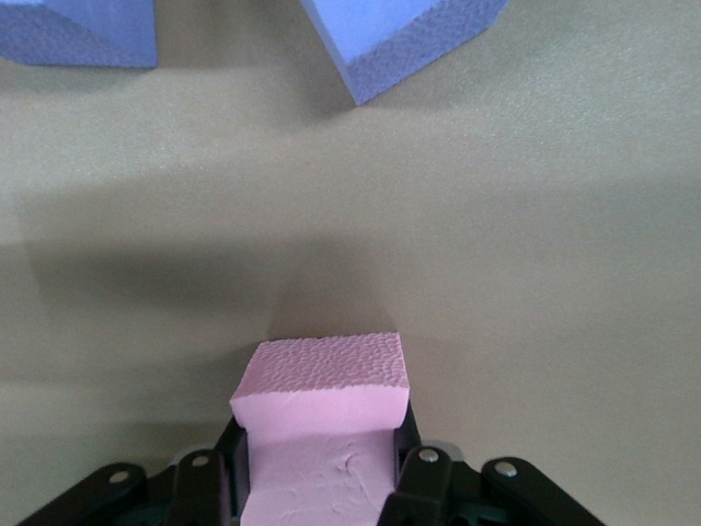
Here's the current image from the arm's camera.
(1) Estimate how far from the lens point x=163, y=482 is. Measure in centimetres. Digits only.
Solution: 11.3
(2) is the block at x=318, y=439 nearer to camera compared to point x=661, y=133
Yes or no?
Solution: yes
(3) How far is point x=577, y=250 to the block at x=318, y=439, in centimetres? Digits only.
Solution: 12.8
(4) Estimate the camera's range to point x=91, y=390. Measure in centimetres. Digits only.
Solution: 20.2
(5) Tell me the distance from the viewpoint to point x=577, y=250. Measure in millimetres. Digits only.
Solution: 174
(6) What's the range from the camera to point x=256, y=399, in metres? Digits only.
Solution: 0.129
